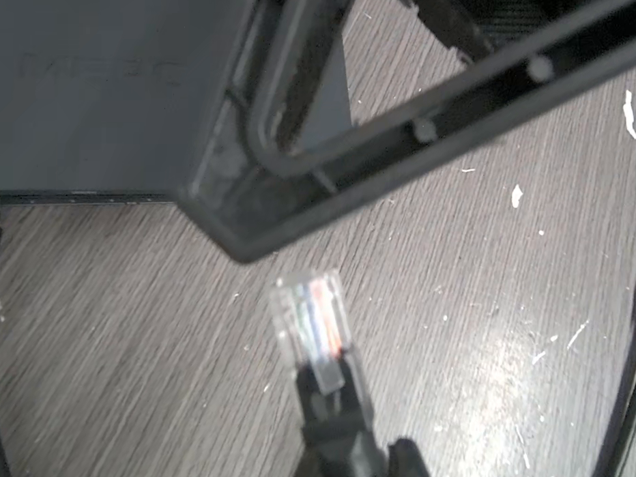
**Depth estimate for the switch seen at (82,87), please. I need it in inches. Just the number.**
7.6

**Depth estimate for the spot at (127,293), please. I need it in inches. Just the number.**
7.7

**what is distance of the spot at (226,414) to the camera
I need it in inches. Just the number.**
7.5

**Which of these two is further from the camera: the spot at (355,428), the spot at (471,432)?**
spot at (471,432)

